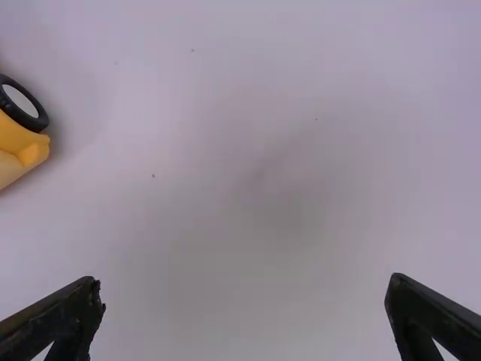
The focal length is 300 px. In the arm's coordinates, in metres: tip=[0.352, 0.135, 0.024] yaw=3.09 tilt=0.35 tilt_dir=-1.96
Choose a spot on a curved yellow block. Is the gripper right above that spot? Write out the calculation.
Curved yellow block: at (24, 148)
Going straight down, the gripper lands at: (229, 236)
Offset right in the picture ≈ -0.085 m
Offset up in the picture ≈ 0.047 m
Picture right, in the arm's axes = (cos(yaw), sin(yaw)) = (cos(3.09), sin(3.09)) = (-0.999, 0.052)
Picture up, in the arm's axes = (-sin(yaw), cos(yaw)) = (-0.052, -0.999)
Move = offset right · picture right + offset up · picture up = -0.085 · (-0.999, 0.052) + 0.047 · (-0.052, -0.999) = (0.082, -0.051) m
New position = tip + move = (0.352, 0.135) + (0.082, -0.051) = (0.434, 0.084) m
Length of the move = √(0.082² + (-0.051)²) = 0.097 m
Lined up (within 0.02 m)? 0.097 ≥ 0.02, so no
